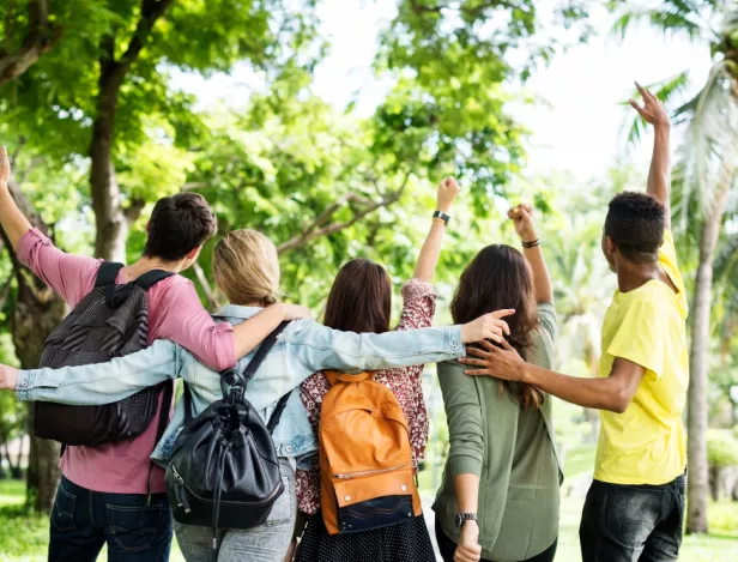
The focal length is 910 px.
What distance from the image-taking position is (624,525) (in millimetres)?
3150

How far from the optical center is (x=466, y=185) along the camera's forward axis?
12.5m

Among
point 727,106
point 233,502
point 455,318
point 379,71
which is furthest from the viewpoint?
point 727,106

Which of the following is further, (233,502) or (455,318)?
(455,318)

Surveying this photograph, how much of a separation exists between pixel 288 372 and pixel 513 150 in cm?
989

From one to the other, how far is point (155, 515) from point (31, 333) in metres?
7.91

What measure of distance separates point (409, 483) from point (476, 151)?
9.59 meters

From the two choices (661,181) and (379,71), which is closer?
(661,181)

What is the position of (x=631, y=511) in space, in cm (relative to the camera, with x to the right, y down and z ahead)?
(91, 80, 316)

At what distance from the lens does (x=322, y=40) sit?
1178 cm

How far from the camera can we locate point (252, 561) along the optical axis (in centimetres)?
295

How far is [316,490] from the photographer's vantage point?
3213 mm

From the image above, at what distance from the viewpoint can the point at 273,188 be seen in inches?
511

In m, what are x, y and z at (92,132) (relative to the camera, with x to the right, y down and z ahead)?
(-2.76, -1.49, 9.09)

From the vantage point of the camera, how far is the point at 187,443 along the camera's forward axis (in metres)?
2.86

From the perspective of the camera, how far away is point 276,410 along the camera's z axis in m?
3.10

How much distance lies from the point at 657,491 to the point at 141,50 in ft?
26.0

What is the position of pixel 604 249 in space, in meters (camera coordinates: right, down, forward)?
(0.86, -0.11, 3.31)

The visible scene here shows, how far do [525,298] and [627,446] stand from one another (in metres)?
0.62

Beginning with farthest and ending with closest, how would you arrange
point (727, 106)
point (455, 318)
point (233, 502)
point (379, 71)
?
1. point (727, 106)
2. point (379, 71)
3. point (455, 318)
4. point (233, 502)

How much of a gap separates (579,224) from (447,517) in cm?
4014

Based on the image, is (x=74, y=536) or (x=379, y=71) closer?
(x=74, y=536)

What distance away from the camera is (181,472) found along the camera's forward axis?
2.85m
